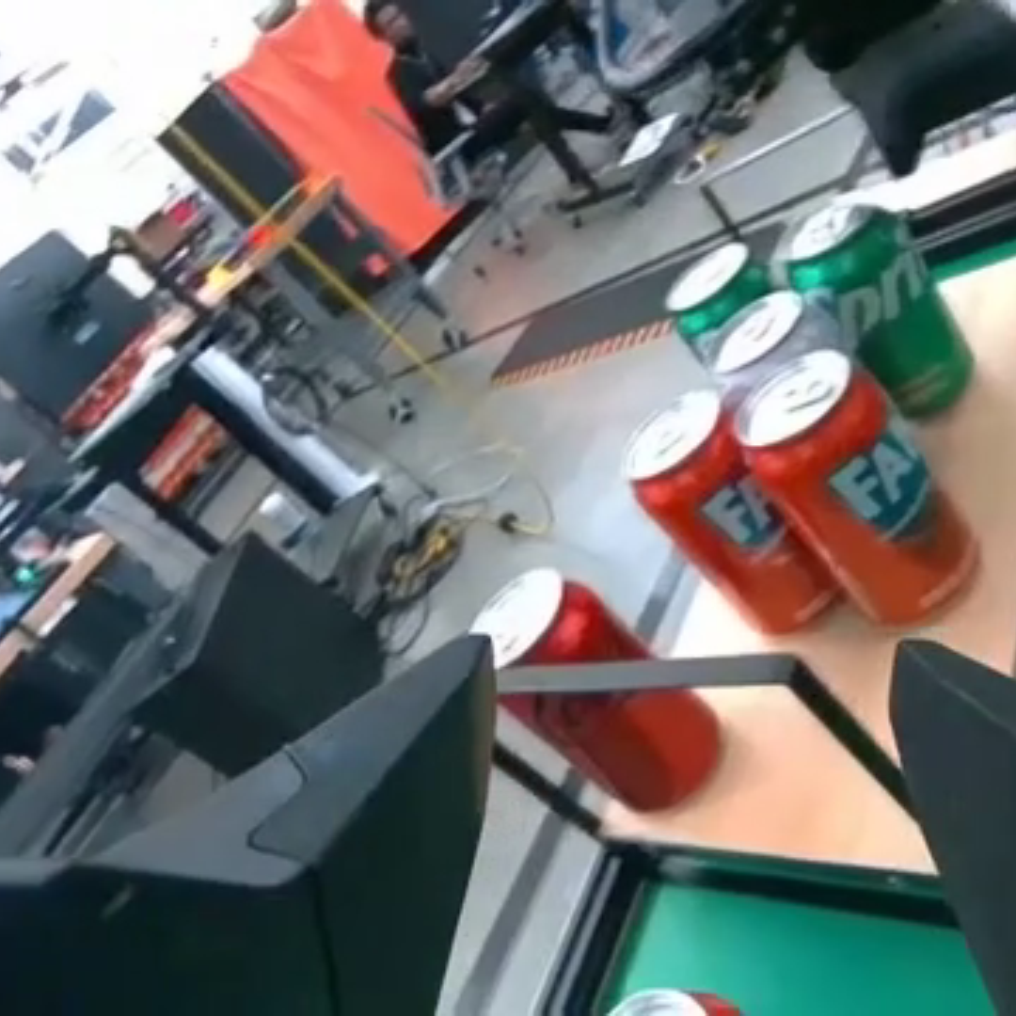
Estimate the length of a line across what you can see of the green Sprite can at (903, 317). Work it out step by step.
Physical size: about 12.4 cm
Edge pixels: (815, 215), (963, 386)
Size in the image = sqrt((963 - 815)^2 + (386 - 215)^2) = 226 px
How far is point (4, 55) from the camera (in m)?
4.35
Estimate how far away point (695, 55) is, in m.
0.39
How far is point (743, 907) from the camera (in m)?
0.43
